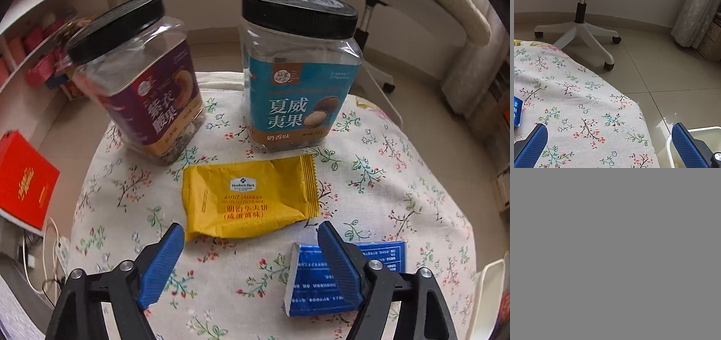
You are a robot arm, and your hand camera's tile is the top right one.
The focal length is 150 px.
Measured from the camera, point (535, 55) is 13.8 inches away.
The camera sees point (601, 160) at a depth of 8.7 inches.
Point (535, 55) lies at a distance from point (581, 45) of about 23.1 inches.
The depth of point (697, 64) is 47.1 inches.
The distance from the camera to point (582, 96) comes out to 11.9 inches.
Point (581, 45) sits 36.0 inches from the camera.
